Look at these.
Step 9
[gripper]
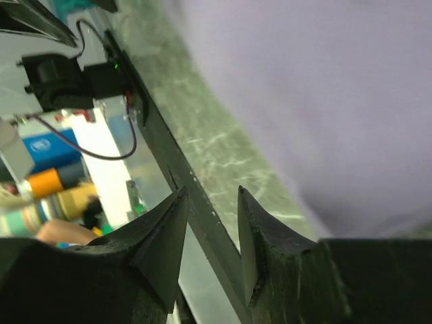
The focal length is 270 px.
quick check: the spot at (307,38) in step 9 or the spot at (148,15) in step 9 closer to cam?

The spot at (307,38) in step 9 sits closer.

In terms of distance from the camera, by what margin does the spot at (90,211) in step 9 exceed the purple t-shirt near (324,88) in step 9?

Something like 89.1 inches.

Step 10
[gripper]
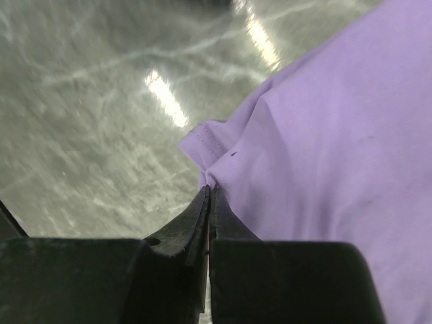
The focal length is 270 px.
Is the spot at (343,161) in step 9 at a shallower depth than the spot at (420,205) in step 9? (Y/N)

N

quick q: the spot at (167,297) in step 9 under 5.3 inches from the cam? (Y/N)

Y

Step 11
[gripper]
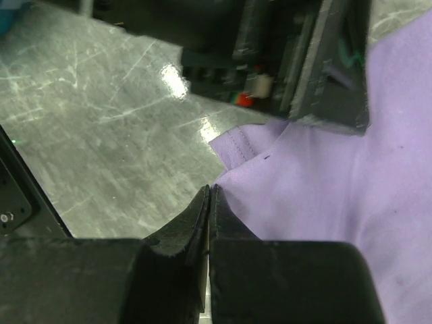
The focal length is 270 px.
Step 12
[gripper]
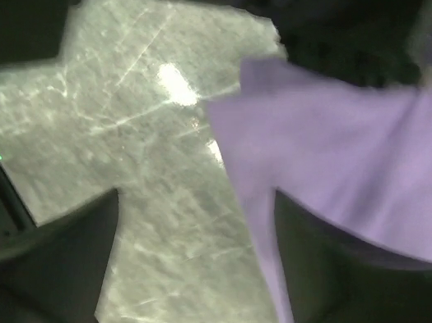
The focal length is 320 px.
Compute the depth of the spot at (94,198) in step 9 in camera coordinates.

Roughly 94.7 inches.

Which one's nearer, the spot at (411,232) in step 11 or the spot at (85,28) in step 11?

That would be the spot at (411,232) in step 11.

